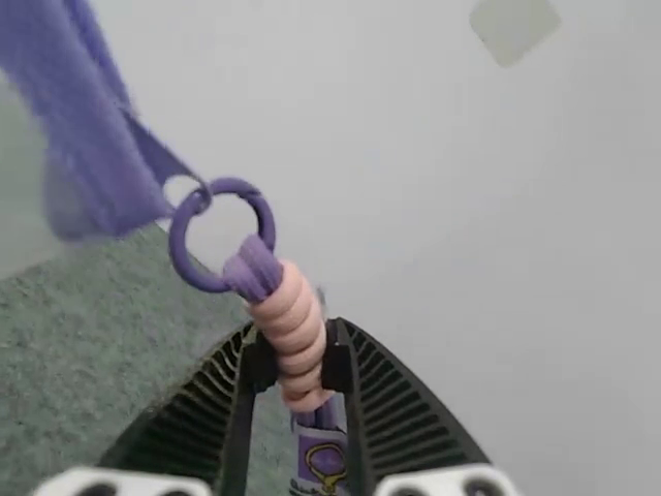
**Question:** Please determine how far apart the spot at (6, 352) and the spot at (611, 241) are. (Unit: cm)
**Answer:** 47.2 centimeters

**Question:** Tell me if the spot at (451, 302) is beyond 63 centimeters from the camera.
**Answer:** No

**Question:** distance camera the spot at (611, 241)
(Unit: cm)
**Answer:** 43.6 centimeters

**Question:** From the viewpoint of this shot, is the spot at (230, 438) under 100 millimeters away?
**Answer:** Yes

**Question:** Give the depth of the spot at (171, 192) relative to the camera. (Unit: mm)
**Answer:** 449 millimeters

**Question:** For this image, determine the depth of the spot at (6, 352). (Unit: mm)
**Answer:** 240 millimeters

